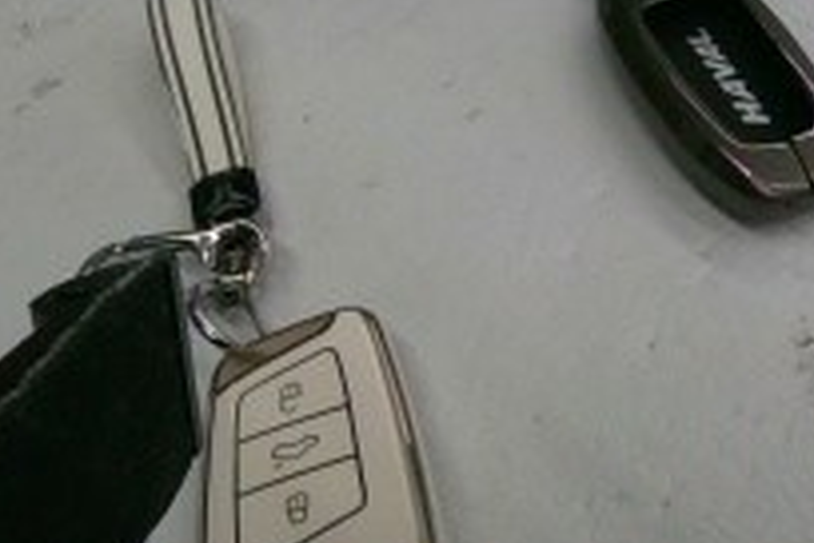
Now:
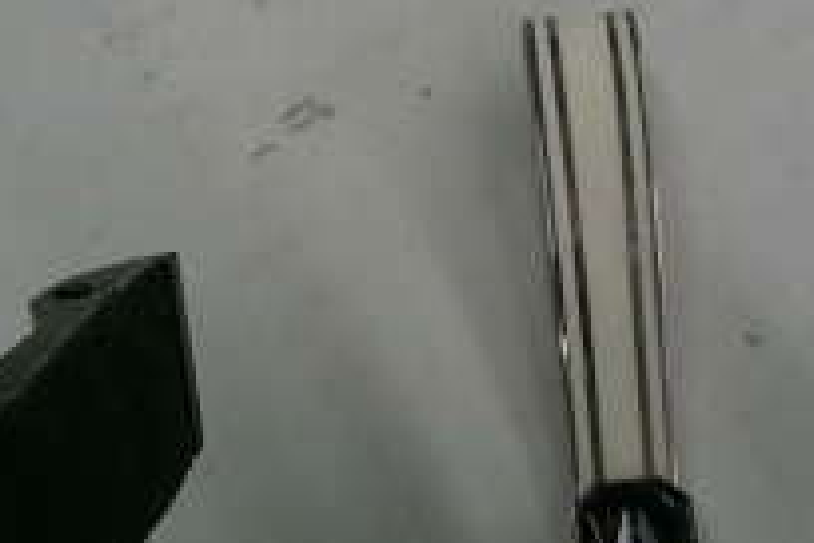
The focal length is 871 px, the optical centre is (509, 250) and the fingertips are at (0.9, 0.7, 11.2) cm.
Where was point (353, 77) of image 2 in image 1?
[74, 65]
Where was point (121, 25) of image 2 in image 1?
out of view
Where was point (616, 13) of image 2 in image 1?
out of view
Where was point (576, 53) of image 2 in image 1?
[173, 0]
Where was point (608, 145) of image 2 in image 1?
[193, 39]
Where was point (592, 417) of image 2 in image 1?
[200, 157]
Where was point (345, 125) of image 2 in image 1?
[69, 86]
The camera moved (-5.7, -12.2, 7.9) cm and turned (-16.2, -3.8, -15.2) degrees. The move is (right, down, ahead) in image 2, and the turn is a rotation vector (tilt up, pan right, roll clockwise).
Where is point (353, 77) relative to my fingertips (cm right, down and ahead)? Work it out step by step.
Same point in image 1: (74, 65)
Lens distortion: small
Corrected for the turn = (74, 65) rotated by (16.2, 3.8, 15.2) degrees = (197, -320)
Shift in y = -320 - 77 = -397 px
Pixels from centre = -320 - 250 = -570 px
Depth = (focal length × move down - pixels from centre × move ahead) / shift = (871 × (-12.2) - (-570) × 7.9) / (-397) = (-10626.2 - (-4503)) / (-397) = -6123.2 / (-397) = 15.4 cm
Right of the camera = (x - centre x) × depth / focal length = (353 - 509) × 15.4 / 871 = -2.8 cm
Down from the camera = (y - centre y) × depth / focal length = (77 - 250) × 15.4 / 871 = -3.1 cm
Offset = (right, down, depth) - fingertips = (-2.8, -3.1, 15.4) - (0.9, 0.7, 11.2) = (-3.7, -3.8, 4.2) cm
Between the fingers? no
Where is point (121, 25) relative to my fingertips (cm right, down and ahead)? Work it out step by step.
Same point in image 1: out of view, so can't triangulate
Depth ≈ 15.8 cm
Right of the camera = (x - centre x) × depth / focal length = (121 - 509) × 15.8 / 871 = -7.0 cm
Down from the camera = (y - centre y) × depth / focal length = (25 - 250) × 15.8 / 871 = -4.1 cm
Offset = (right, down, depth) - fingertips = (-7.0, -4.1, 15.8) - (0.9, 0.7, 11.2) = (-7.9, -4.8, 4.6) cm
Between the fingers? no
